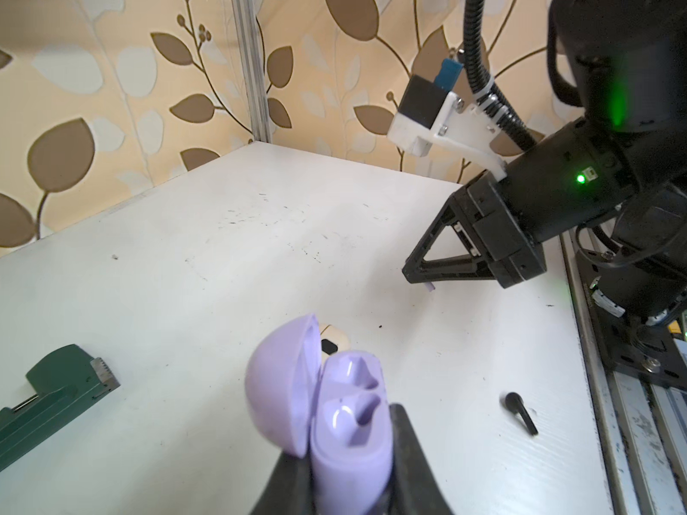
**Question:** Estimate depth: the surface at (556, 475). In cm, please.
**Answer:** around 21cm

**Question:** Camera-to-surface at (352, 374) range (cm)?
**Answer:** around 9cm

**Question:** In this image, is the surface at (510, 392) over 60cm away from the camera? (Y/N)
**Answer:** N

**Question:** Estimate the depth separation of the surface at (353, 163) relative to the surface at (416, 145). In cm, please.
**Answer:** around 43cm

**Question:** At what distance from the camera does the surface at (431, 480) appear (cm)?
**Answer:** around 6cm

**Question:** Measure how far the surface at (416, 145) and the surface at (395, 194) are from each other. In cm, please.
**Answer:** around 32cm

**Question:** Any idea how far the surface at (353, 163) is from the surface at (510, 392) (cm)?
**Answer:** around 52cm

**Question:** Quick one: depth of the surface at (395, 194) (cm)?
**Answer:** around 54cm

